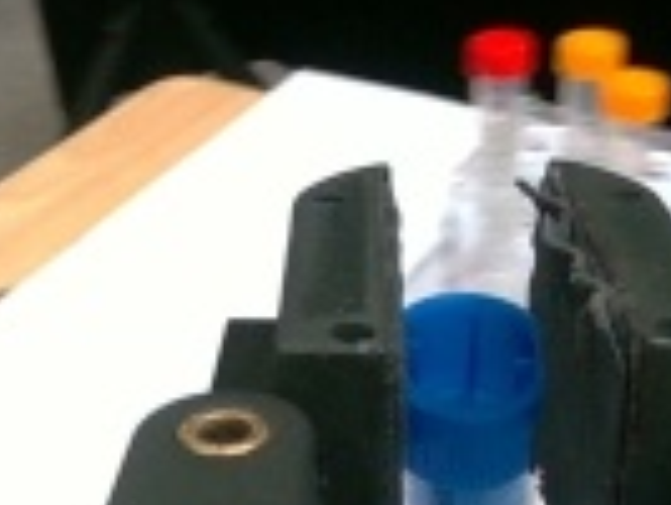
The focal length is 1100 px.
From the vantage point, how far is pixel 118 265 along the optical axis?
494 mm

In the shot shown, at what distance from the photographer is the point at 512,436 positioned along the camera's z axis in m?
0.09

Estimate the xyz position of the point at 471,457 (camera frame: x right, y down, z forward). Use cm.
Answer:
(1.1, 1.7, 9.1)

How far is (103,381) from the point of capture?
43.0 centimetres

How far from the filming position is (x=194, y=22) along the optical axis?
1.53 m

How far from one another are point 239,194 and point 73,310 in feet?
0.36

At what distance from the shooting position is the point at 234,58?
151.8 centimetres

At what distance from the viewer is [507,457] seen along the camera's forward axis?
0.09 m

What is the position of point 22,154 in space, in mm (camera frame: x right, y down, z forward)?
(-525, -166, 1847)

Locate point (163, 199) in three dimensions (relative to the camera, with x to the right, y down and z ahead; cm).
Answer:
(-8.4, -2.6, 53.8)

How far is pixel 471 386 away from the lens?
92 millimetres

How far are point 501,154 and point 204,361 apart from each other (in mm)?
144

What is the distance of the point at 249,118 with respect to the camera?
23.78 inches

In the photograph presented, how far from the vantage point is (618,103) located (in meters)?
0.36
